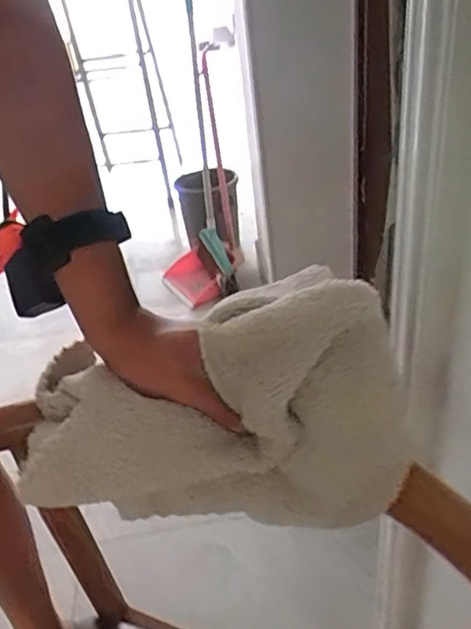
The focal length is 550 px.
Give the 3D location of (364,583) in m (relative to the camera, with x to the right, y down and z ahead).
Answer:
(0.223, 0.463, 0.941)

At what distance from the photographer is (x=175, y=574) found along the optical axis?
108.3cm

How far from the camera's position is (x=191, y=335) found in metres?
0.36

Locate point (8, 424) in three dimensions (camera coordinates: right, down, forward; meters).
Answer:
(-0.162, 0.078, 0.399)

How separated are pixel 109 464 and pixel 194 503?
69 mm

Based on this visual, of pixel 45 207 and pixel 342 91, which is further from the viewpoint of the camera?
pixel 342 91

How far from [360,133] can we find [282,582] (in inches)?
38.32

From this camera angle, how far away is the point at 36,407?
39.6 cm

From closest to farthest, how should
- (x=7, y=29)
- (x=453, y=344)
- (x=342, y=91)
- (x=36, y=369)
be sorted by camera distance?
(x=7, y=29), (x=453, y=344), (x=342, y=91), (x=36, y=369)

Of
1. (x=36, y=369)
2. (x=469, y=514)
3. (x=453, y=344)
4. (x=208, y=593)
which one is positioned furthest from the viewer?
(x=36, y=369)

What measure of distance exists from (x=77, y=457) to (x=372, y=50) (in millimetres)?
1077

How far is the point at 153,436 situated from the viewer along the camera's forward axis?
32.1cm

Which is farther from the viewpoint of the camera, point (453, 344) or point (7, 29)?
point (453, 344)

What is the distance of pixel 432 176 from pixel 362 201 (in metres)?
1.00

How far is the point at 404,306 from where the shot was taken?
43.0cm

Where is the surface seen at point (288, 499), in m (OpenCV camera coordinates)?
(0.032, 0.110, 0.326)

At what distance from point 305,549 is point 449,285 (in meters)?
0.78

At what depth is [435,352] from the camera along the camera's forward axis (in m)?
0.44

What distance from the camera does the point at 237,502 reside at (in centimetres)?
34.2

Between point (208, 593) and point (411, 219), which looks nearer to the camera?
point (411, 219)

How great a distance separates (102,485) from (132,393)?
58 mm

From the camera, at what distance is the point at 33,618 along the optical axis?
75.8 cm

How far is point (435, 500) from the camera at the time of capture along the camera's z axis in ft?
0.99
